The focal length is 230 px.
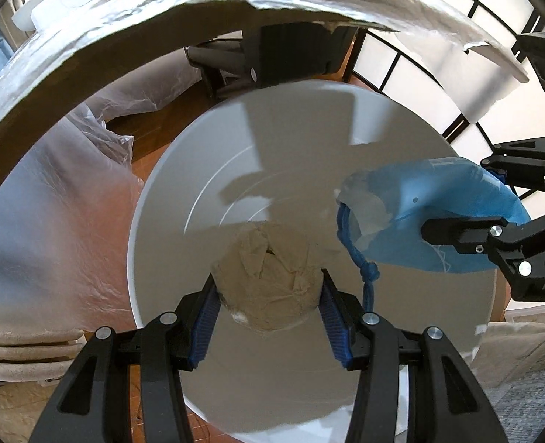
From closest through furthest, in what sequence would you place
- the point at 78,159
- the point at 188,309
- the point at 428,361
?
1. the point at 428,361
2. the point at 188,309
3. the point at 78,159

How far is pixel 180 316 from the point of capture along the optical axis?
0.07 m

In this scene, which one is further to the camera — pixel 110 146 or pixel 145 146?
pixel 145 146

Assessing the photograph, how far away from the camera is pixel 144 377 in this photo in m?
0.05

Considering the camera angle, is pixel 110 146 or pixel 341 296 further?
pixel 110 146

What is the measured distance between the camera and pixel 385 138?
161 millimetres

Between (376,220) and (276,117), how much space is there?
0.334 feet

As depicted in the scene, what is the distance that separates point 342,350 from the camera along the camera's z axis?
0.215 feet

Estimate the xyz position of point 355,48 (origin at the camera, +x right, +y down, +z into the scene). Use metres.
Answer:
(0.488, -1.001, 0.957)

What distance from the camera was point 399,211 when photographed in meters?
0.10

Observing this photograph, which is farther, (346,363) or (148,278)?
(148,278)

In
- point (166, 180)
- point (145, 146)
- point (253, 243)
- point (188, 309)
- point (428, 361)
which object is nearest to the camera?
point (428, 361)

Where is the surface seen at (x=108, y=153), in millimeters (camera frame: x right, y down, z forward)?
(-355, -146, 378)

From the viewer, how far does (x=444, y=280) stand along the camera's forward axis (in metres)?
0.14

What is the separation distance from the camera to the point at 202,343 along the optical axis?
0.07 m

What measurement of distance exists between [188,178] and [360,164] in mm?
137

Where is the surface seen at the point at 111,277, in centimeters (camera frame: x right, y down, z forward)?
(-31.7, 11.2, 35.5)

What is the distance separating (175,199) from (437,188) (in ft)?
0.51

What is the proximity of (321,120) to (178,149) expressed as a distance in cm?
10.8

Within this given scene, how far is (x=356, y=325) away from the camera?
7.1cm

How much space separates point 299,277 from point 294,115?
12.0 centimetres

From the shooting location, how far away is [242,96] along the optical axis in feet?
0.44

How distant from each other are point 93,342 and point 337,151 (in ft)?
0.65
